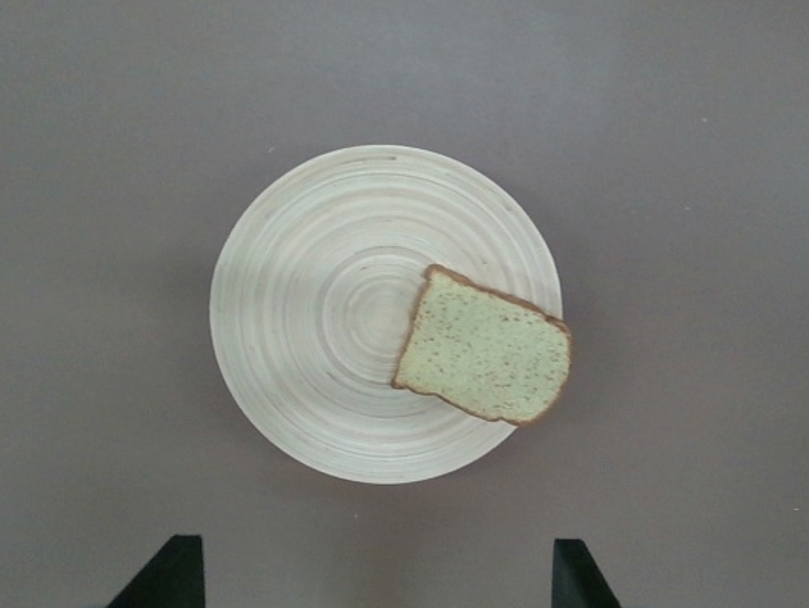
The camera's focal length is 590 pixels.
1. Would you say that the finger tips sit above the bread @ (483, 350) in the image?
Nope.
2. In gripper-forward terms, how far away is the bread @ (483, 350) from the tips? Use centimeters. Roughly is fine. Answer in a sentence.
Looking down the gripper's axis, the fingertips are behind the bread @ (483, 350) by 35 centimeters.
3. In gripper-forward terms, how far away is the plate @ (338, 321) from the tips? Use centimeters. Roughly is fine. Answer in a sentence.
Looking down the gripper's axis, the fingertips are behind the plate @ (338, 321) by 37 centimeters.
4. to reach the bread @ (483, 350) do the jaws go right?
yep
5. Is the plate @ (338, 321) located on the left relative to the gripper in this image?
yep
